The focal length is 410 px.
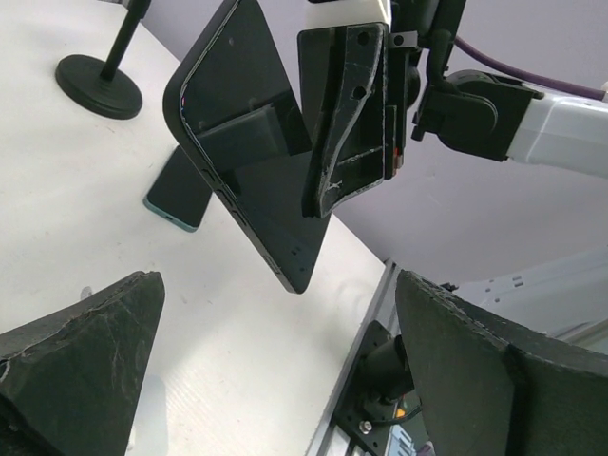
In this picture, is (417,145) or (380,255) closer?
(417,145)

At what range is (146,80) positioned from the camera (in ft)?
2.038

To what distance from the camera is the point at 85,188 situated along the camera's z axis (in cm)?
40.9

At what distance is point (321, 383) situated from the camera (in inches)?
17.83

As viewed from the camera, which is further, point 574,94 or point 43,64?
point 43,64

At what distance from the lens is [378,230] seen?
31.06 inches

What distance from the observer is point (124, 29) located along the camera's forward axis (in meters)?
0.482

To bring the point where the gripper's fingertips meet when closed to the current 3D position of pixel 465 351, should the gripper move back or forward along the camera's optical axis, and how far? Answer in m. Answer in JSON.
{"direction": "back", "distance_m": 0.054}

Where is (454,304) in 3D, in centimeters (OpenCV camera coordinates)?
(4.0, 2.1, 11.3)

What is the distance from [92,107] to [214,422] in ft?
1.276

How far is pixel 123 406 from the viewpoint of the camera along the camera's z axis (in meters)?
0.111

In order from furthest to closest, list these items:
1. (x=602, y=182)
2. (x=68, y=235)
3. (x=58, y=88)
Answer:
(x=602, y=182)
(x=58, y=88)
(x=68, y=235)

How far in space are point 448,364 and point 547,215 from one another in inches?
26.83

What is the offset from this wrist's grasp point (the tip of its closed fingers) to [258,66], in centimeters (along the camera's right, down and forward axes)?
(-0.9, -8.6, 1.9)

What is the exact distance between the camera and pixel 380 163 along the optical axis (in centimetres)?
27.1

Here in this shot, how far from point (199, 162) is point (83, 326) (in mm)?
74

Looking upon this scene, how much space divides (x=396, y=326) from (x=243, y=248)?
0.921 ft

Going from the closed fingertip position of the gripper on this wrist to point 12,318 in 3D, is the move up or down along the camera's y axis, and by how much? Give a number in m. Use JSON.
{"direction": "down", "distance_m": 0.047}

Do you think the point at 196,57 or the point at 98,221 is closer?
the point at 196,57

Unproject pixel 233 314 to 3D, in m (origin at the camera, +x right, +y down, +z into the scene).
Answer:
(-0.075, 0.092, 0.431)

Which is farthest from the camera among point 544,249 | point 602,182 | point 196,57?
point 544,249

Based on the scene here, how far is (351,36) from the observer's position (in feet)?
0.800

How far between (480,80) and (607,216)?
0.489m

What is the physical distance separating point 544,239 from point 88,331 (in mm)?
750

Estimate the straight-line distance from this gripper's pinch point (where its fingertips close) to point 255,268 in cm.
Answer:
36.1

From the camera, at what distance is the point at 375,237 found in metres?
0.796

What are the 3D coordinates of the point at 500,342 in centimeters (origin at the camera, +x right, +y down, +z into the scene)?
(4.0, 2.4, 8.7)
